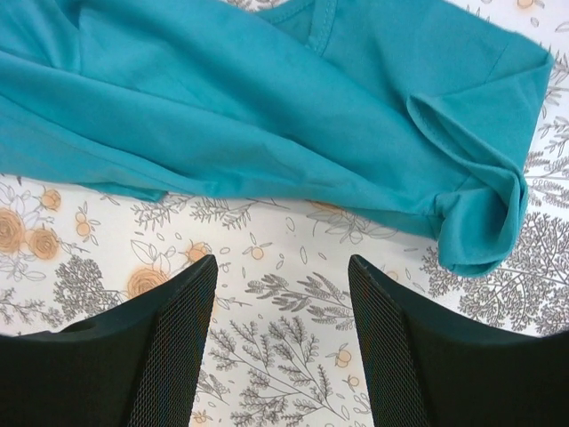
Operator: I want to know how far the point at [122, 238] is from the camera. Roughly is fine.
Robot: about 28cm
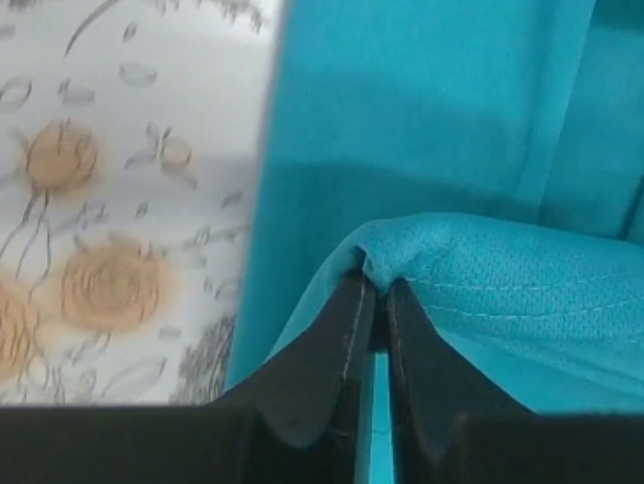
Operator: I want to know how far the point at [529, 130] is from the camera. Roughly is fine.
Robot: about 21cm
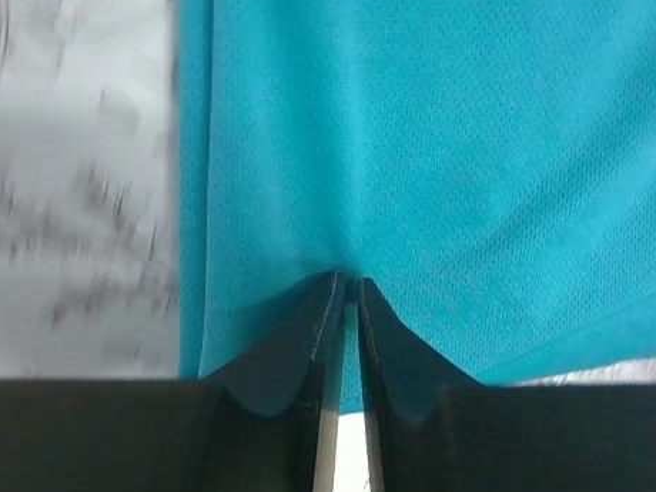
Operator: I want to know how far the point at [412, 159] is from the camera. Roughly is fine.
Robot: about 14cm
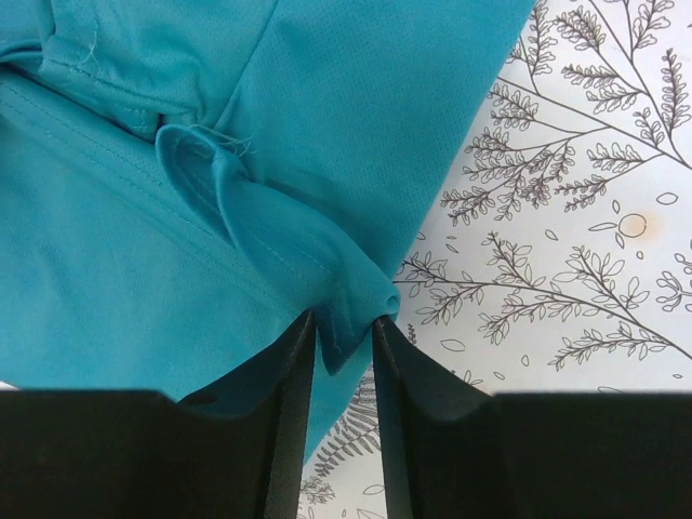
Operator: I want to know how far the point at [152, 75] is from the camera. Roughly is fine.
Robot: about 15cm
